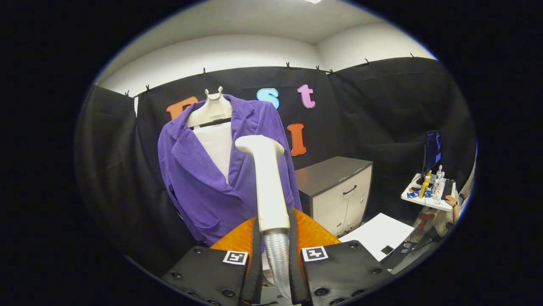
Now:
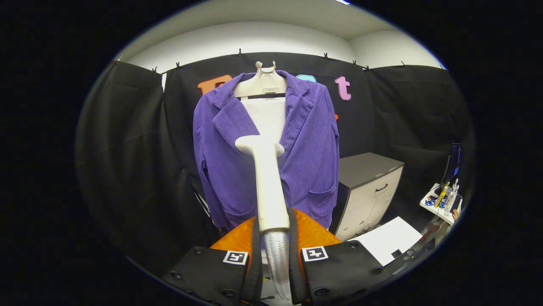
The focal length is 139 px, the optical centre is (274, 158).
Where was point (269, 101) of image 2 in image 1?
[217, 128]
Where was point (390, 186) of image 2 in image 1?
[360, 187]
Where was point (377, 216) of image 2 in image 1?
[357, 216]
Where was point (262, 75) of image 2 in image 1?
[210, 103]
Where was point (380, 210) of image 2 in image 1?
[357, 210]
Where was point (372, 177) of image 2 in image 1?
[336, 182]
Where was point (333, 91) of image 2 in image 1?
[295, 101]
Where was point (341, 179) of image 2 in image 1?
[301, 188]
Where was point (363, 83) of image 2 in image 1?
[327, 88]
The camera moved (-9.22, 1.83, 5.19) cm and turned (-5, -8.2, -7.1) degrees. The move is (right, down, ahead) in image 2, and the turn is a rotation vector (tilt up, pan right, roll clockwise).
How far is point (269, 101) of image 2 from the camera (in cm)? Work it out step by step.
Match in image 1: (217, 128)
Lens distortion: too large to triangulate
Depth ≈ 36.4 cm
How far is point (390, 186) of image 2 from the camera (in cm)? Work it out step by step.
Match in image 1: (360, 187)
Lens distortion: too large to triangulate
Depth ≈ 60.5 cm
